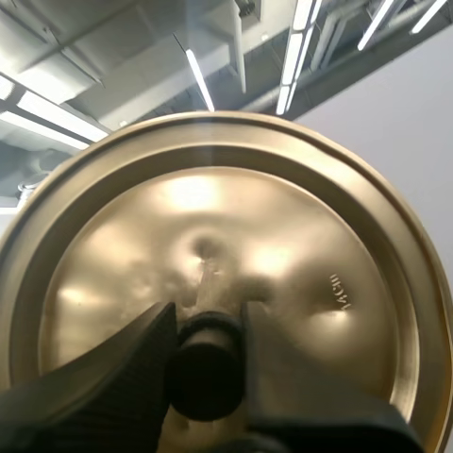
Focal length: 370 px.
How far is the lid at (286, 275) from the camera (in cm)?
13.3
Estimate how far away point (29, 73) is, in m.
2.292
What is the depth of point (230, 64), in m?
3.191
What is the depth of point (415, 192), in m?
0.457
